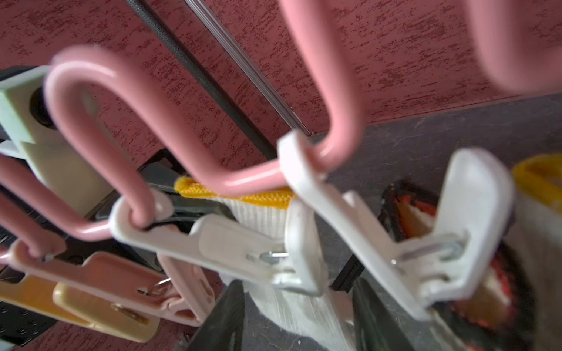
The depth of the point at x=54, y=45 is twenty-three inches.
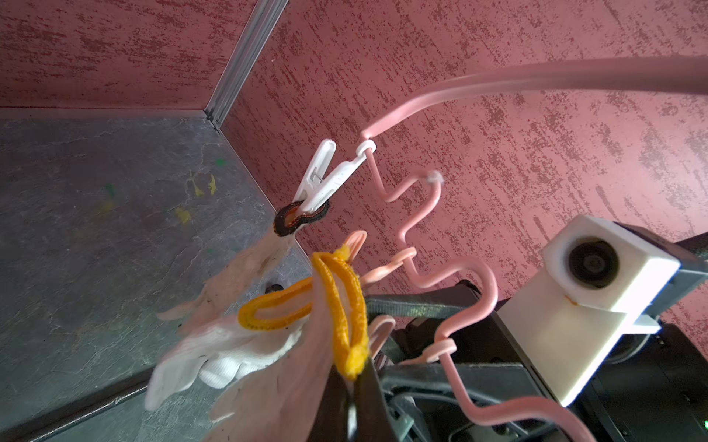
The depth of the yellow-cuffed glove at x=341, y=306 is four inches.
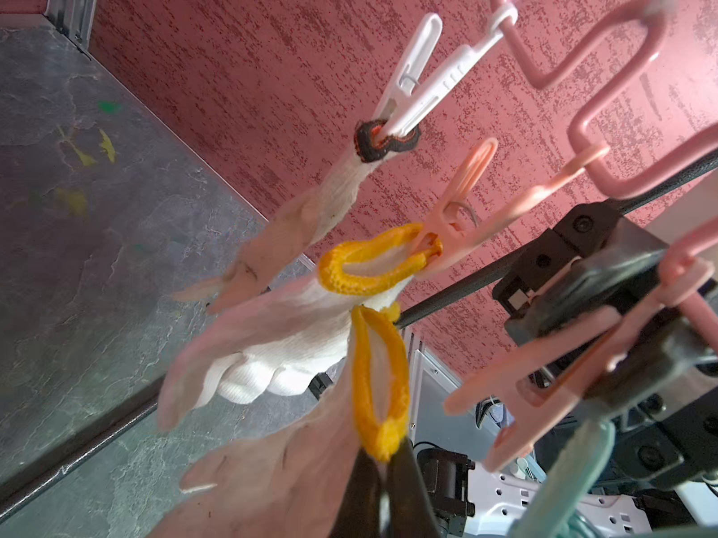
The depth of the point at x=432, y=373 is twenty-seven inches.
